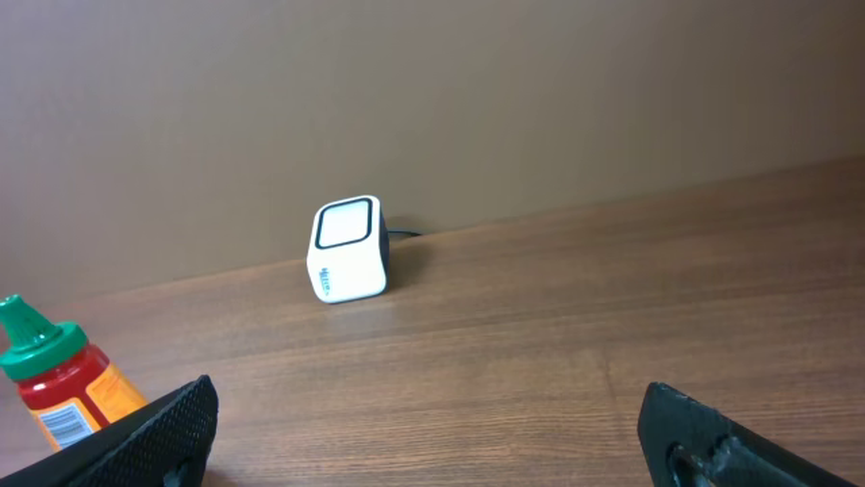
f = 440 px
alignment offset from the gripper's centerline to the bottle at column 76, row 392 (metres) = 0.21 left, then 0.12 down
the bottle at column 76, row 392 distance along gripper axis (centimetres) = 13
